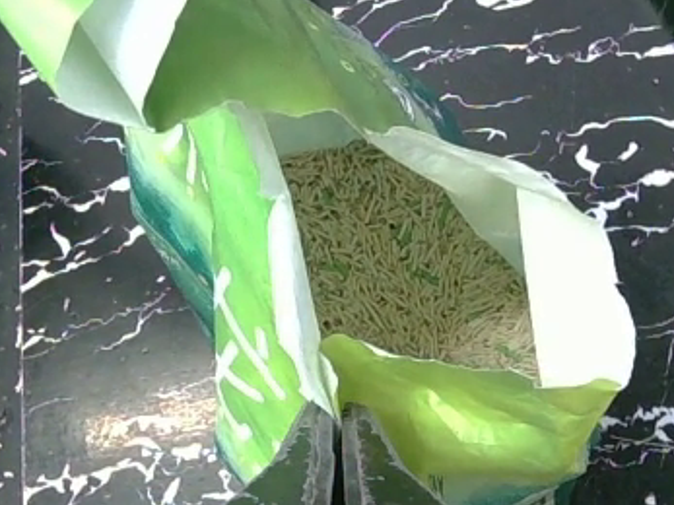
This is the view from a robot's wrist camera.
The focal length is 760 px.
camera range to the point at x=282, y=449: 11.6 cm
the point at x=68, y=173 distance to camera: 44.1 cm
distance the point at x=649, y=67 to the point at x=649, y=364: 15.6 cm
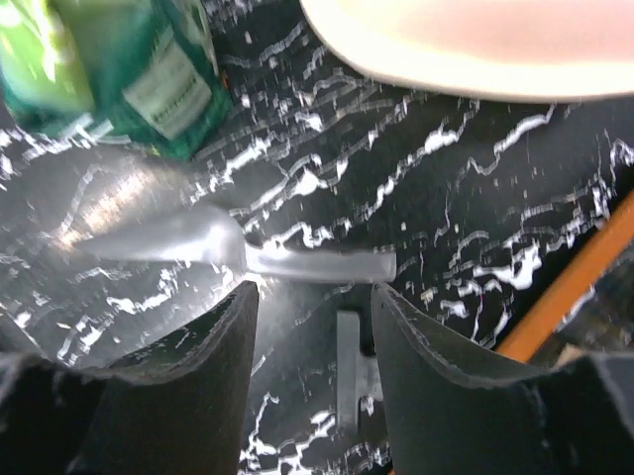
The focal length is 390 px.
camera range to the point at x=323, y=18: 22.1 cm
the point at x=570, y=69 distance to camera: 21.1 cm
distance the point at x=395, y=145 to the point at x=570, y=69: 12.6 cm
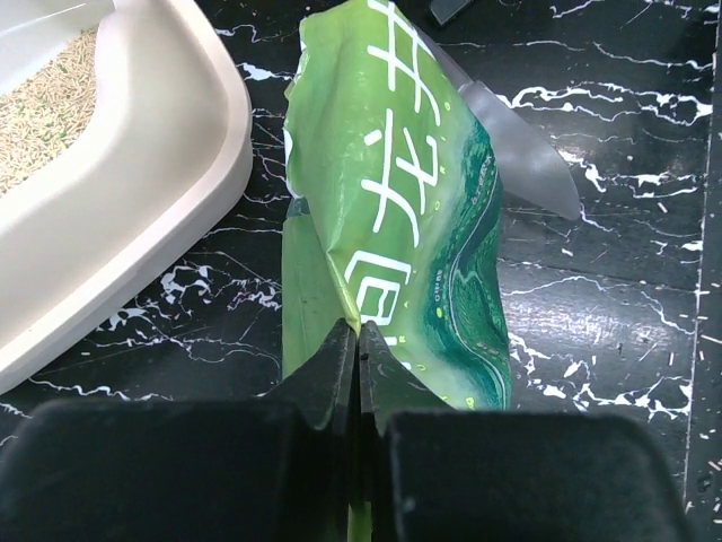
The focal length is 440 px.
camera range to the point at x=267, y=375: 32.7 cm
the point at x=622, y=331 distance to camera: 30.4 cm
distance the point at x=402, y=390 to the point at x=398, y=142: 9.2 cm
